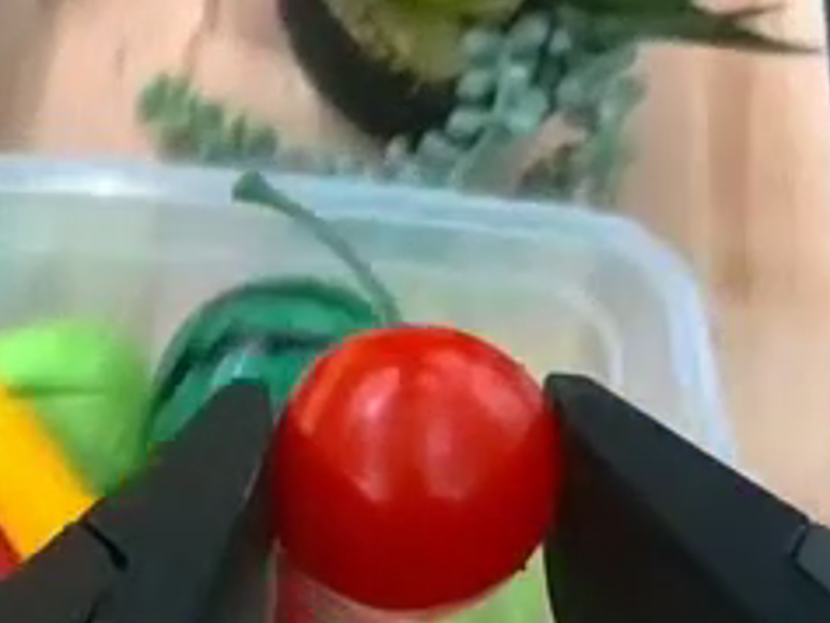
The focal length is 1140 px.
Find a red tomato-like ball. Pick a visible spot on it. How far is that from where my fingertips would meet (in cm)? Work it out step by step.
Where the fingertips would meet: pixel (428, 439), depth ≈ 11.0 cm
Red tomato-like ball: pixel (422, 446), depth ≈ 9.0 cm
Ahead = object depth - fingertip depth = 9.0 - 11.0 = -2.0 cm
Right of the fingertips ≈ -0.2 cm
Down from the fingertips ≈ -0.3 cm
Straight-line distance = √(ahead² + right² + down²) = √((-2.0)² + (-0.2)² + (-0.3)²) = 2.0 cm
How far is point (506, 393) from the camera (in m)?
0.095
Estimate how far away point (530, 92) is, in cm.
28.9
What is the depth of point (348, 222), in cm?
24.0
